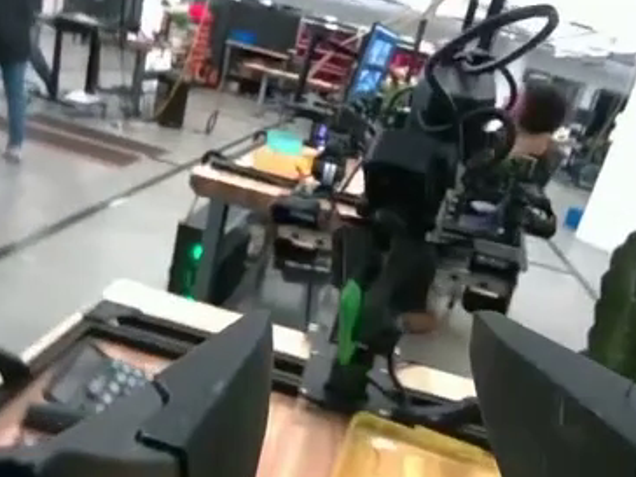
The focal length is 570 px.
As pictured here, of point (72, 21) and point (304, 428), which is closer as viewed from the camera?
point (304, 428)

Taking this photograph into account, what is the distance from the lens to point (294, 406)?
0.751 meters

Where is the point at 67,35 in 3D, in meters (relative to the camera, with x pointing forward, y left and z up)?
(5.535, 2.438, 1.974)

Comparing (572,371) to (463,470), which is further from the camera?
(463,470)

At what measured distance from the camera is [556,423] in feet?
0.246

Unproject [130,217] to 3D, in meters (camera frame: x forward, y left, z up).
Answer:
(3.716, 1.223, 0.137)

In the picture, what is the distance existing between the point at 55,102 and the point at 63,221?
2781mm

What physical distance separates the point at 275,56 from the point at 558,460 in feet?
18.261

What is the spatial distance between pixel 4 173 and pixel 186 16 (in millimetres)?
2354

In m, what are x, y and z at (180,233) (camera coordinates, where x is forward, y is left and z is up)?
(2.339, 0.562, 0.022)

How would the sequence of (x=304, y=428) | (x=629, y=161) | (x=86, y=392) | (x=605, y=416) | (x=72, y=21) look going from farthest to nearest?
(x=72, y=21) > (x=629, y=161) > (x=304, y=428) > (x=86, y=392) > (x=605, y=416)

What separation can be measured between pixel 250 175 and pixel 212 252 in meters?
0.359

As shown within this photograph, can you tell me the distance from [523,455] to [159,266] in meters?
3.198

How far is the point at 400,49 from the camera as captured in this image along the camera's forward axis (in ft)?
10.804

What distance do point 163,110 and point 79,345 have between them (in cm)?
529.7

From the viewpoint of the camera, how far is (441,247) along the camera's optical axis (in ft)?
1.363

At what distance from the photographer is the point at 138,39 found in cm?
544.3

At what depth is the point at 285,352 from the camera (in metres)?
0.848

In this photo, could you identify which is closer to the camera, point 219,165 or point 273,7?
point 219,165

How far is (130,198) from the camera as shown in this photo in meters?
4.043

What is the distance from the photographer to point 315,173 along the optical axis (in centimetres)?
181.8

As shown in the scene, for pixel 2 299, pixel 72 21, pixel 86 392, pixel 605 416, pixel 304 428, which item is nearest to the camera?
pixel 605 416

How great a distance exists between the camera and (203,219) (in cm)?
230.2
